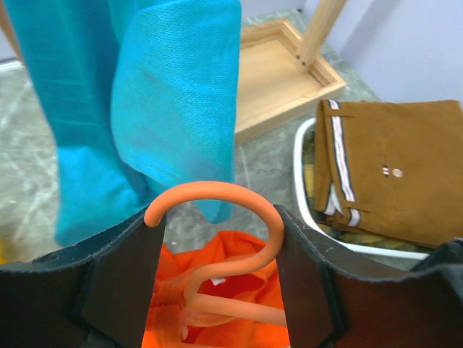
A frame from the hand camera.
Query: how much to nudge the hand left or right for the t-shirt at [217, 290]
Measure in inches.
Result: 0.5 inches to the left
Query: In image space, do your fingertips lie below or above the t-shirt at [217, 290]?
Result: above
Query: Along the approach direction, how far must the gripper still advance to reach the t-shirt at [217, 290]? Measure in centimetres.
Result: 4.9 centimetres
